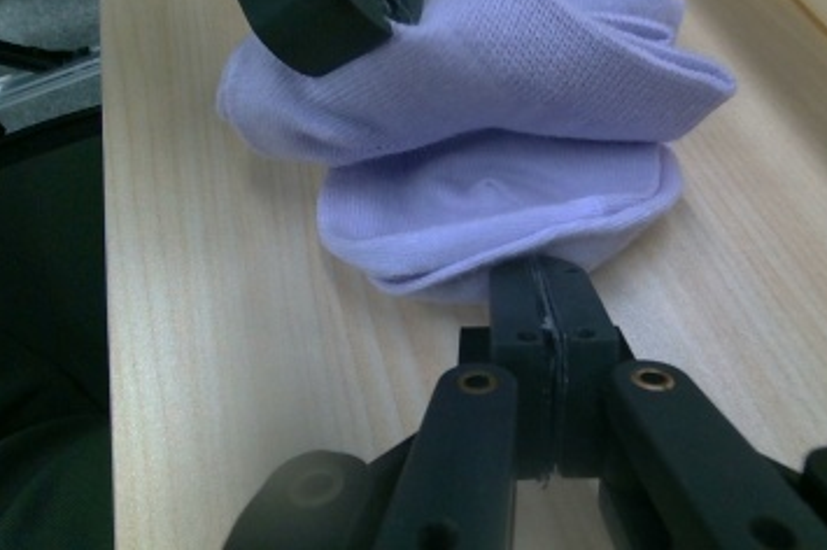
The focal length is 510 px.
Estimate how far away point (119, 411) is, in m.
0.115
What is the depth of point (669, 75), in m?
0.086
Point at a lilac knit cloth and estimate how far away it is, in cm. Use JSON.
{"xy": [553, 75], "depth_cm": 9.3}
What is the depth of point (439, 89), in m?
0.091
